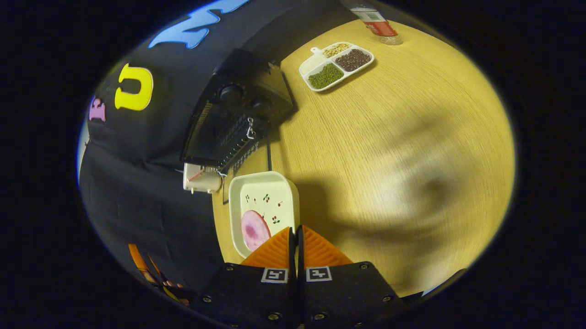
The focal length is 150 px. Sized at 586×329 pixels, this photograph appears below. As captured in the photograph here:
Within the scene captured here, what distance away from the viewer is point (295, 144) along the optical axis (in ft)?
0.91

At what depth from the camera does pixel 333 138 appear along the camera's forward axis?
0.22 m

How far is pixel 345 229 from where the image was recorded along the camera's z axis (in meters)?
0.18

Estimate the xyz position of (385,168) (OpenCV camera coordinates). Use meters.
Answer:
(0.115, 0.001, 0.158)

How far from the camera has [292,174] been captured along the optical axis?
27.1cm

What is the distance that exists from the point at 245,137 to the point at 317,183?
19.5 centimetres

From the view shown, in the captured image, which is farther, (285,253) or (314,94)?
(314,94)

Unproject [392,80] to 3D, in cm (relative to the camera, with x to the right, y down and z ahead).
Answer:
(15.0, -15.3, 14.7)

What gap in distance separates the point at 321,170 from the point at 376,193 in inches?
3.76

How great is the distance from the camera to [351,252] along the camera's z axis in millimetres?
166

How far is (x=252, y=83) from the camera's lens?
0.657ft

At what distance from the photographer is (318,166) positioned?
0.23m

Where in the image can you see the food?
[254,230]

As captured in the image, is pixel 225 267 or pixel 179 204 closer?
pixel 225 267

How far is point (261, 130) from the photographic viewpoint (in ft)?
0.96

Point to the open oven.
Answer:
[233, 123]

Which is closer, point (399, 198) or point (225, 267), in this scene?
point (225, 267)

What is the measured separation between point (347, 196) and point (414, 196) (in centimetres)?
9.4

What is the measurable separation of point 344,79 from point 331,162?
0.17 m

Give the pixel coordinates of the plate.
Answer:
[264, 201]
